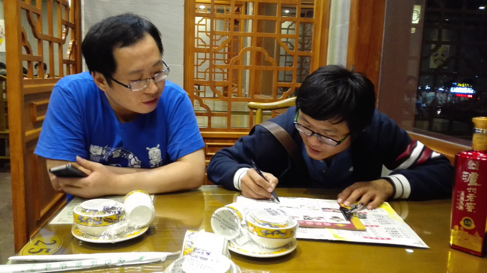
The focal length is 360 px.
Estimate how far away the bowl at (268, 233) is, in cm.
70.4
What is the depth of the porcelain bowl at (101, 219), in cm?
72.5
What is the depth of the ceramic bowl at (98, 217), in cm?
72.5
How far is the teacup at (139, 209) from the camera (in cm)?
80.4
